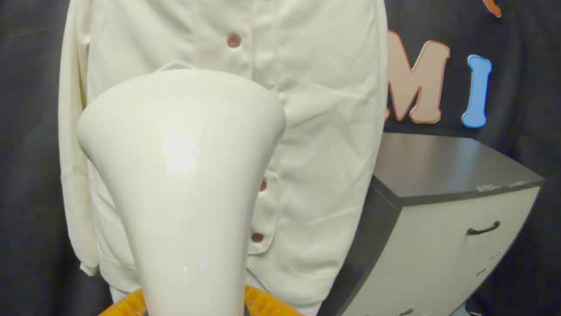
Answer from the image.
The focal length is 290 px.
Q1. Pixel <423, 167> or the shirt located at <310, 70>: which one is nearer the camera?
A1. shirt located at <310, 70>

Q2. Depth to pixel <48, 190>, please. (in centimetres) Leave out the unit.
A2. 40.6

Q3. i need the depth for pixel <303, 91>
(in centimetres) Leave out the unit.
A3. 31.7

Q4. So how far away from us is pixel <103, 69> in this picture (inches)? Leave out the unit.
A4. 10.5

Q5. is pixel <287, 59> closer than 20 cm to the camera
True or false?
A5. false

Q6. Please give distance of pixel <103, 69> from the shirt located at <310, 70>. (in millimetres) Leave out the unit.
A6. 236

